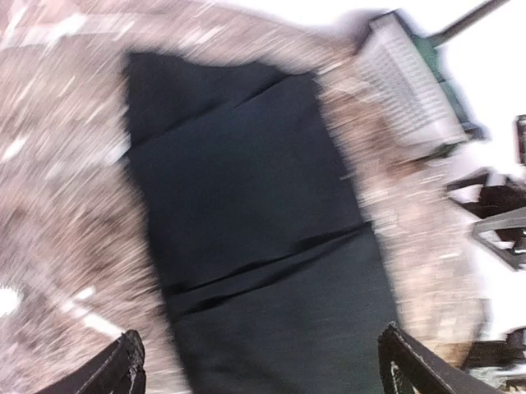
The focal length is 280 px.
<question>Would you say the black cloth at pixel x=273, y=278 is less than 28 cm from the gripper's fingertips?
[A] No
[B] Yes</question>
<answer>[B] Yes</answer>
